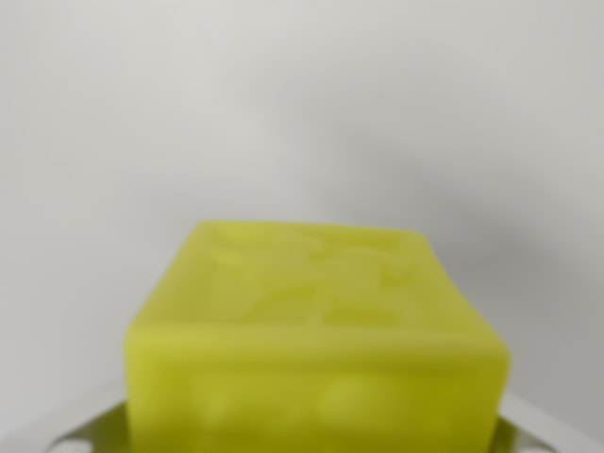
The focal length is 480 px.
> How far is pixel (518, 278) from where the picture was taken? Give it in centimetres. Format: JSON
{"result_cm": 28.1}
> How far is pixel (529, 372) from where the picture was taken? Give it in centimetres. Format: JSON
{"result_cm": 29.9}
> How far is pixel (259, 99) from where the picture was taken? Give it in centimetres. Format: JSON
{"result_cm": 25.1}
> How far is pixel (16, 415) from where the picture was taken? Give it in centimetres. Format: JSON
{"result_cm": 30.6}
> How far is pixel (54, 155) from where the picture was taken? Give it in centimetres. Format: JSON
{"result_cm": 25.8}
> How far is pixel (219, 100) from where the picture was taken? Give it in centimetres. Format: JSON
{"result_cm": 25.1}
